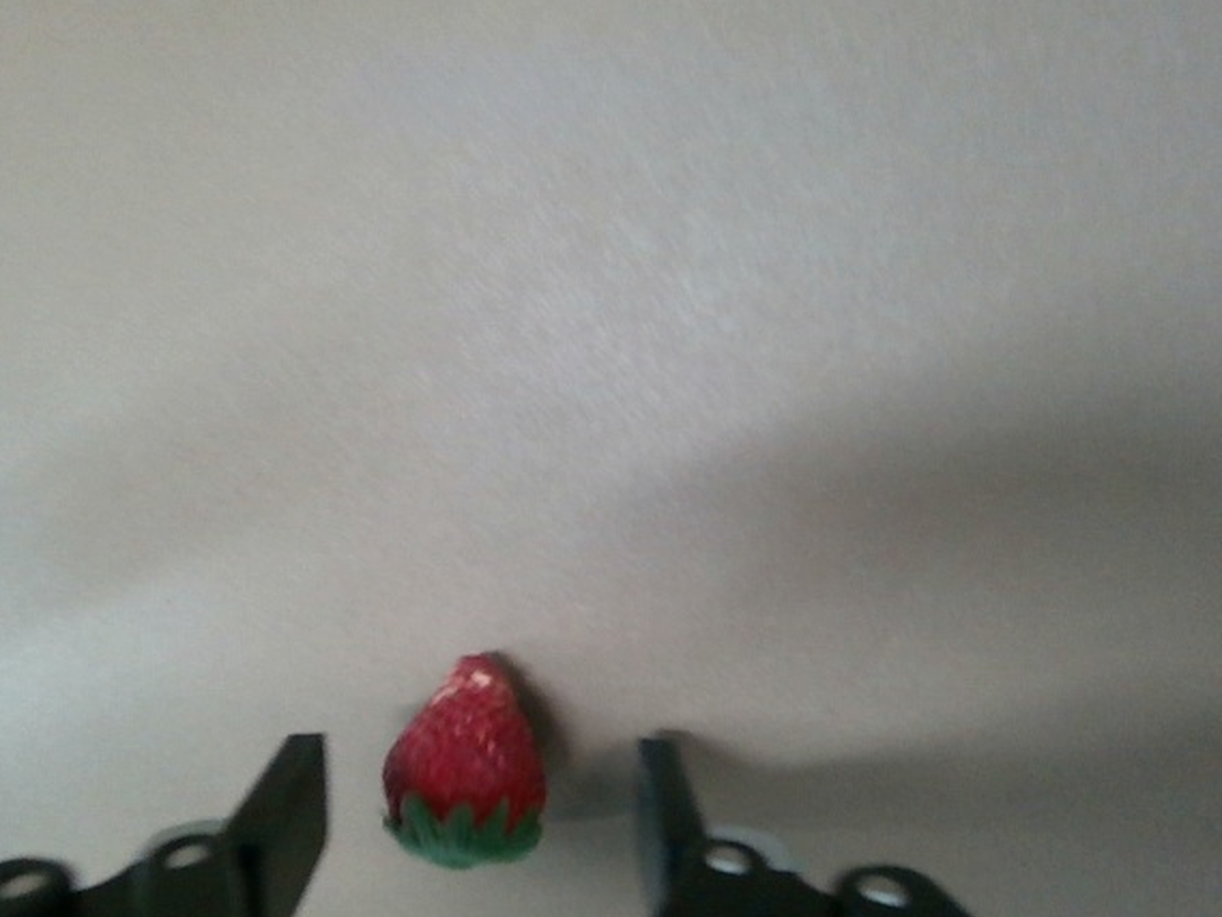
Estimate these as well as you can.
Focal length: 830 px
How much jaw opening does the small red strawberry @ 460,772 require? Close to 3.0 cm.
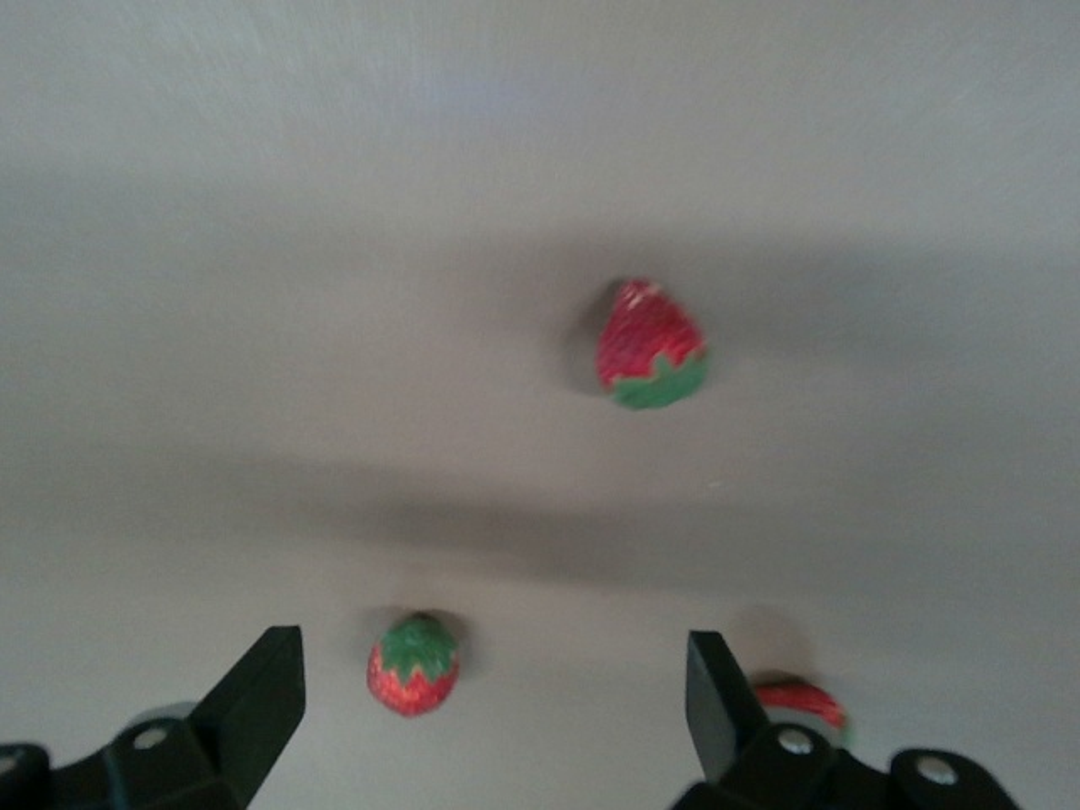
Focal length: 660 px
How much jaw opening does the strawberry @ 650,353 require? Close to 3.0 cm.
